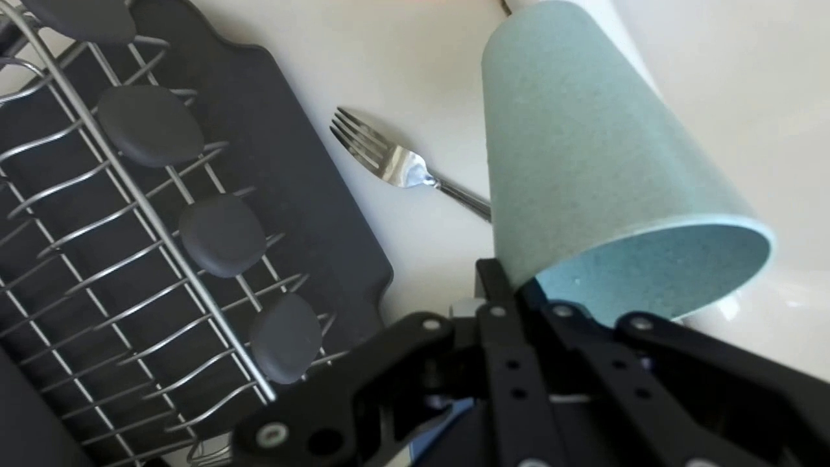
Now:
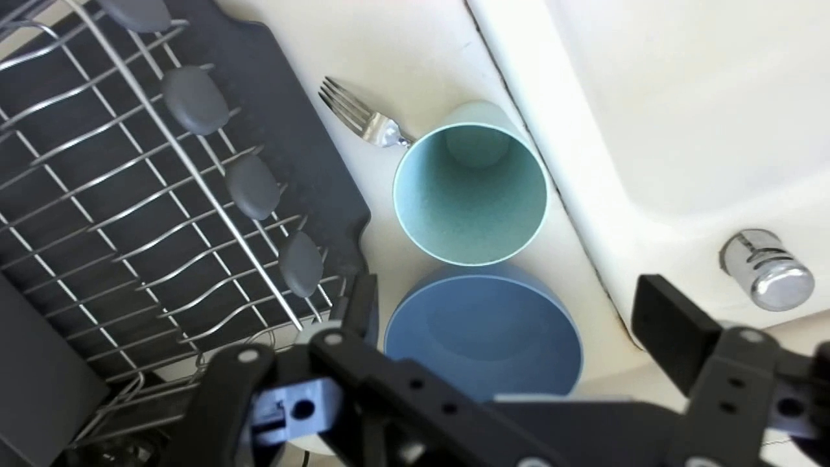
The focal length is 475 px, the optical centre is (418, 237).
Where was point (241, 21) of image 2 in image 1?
[236, 45]
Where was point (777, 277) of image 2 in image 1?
out of view
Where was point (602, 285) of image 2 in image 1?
hidden
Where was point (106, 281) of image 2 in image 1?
[100, 352]
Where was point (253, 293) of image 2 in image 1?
hidden
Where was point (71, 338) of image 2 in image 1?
[66, 417]
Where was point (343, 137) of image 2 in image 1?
[359, 179]
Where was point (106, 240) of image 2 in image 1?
[96, 303]
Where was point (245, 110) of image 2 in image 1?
[243, 149]
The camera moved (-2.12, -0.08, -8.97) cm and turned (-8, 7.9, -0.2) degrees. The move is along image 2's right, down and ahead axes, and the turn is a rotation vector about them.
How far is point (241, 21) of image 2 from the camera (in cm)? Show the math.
Same point in image 1: (236, 45)
Lens distortion: small
With the camera's turn undone = (236, 45) rotated by (8, -7.9, 0.2) degrees = (140, -55)
Shift in x = 140 - 241 = -101 px
Pixels from centre = 140 - 418 = -278 px
Depth = (focal length * move right - pixels from centre * move ahead) / shift = (475 * (-2.12) - (-278) * (-8.97)) / (-101) = (-1007 - 2493.66) / (-101) = -3500.66 / (-101) = 34.7 cm
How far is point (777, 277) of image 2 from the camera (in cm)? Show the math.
Same point in image 1: out of view, so can't triangulate
Depth by eye ≈ 33.8 cm
